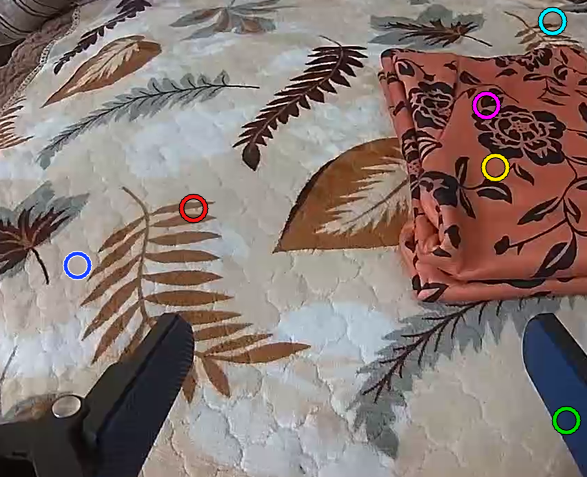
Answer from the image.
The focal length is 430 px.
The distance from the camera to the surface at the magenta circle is 11.6 in.
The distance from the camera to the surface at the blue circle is 11.6 in.
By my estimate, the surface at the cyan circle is 18.1 in from the camera.
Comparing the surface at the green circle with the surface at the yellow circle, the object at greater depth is the surface at the yellow circle.
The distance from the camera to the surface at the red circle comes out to 12.6 in.
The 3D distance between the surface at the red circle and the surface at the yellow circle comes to 8.8 in.
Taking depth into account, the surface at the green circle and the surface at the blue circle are 12.4 in apart.
